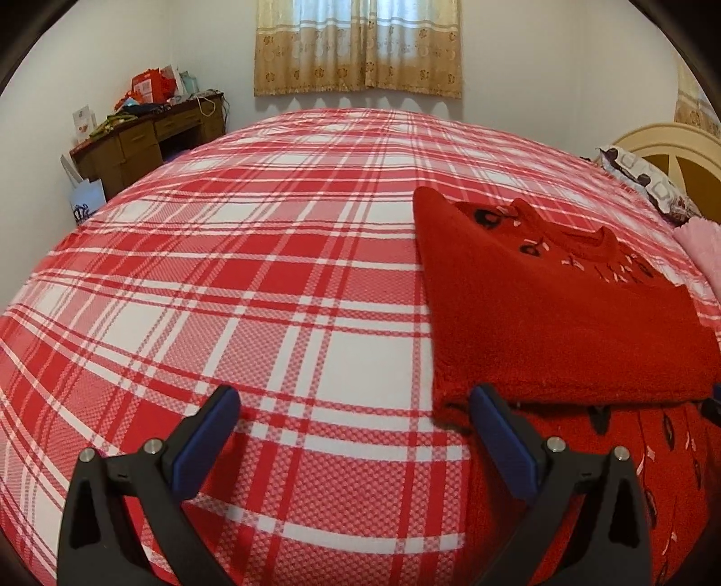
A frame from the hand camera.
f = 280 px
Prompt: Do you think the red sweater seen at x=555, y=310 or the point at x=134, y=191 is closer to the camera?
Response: the red sweater seen at x=555, y=310

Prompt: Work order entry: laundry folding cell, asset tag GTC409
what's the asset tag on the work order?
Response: GTC409

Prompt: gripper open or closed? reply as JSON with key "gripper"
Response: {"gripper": "open"}

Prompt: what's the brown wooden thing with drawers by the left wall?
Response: a desk

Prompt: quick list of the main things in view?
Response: bed, folded garment, desk, curtains, pillow, gripper fingers

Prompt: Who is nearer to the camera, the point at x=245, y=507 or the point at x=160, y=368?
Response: the point at x=245, y=507

